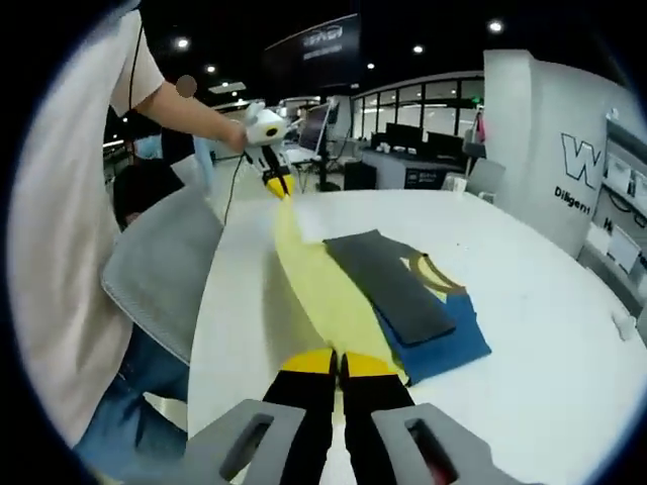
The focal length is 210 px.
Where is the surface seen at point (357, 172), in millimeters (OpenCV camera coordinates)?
(306, -1129, 2821)

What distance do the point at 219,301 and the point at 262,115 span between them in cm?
34.2

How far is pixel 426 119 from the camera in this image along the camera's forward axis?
11.737 ft

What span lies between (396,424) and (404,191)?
94.7 centimetres

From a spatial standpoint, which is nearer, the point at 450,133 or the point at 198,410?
the point at 198,410

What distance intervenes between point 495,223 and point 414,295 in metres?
0.612

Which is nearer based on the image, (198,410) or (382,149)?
(198,410)

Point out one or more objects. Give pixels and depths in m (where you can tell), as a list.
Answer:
- template (392, 287): 0.356 m
- person (60, 253)
- grey chair (157, 268): 0.252 m

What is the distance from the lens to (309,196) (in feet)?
2.564

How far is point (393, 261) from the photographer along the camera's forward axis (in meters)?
0.424

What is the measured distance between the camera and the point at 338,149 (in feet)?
17.928

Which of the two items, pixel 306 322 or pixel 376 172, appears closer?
pixel 306 322

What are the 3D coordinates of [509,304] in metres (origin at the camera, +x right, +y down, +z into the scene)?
(0.339, 0.100, 0.308)

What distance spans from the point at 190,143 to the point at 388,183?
214.8cm

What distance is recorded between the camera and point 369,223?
57.9 cm

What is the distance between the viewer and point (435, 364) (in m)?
0.226

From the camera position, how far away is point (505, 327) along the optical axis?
264 mm

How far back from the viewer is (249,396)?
0.628 feet
